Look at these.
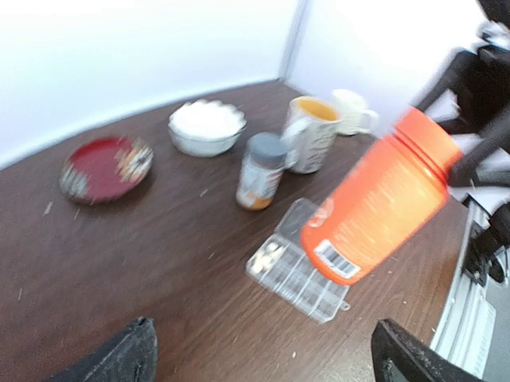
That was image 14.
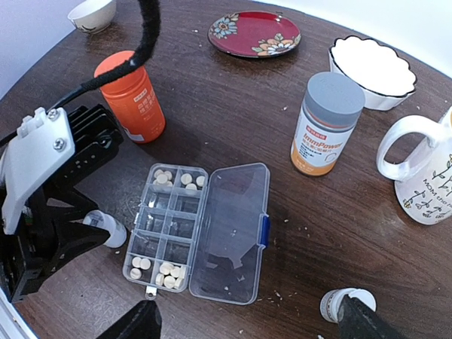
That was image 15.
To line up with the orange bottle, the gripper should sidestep left.
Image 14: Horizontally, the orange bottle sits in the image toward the right.
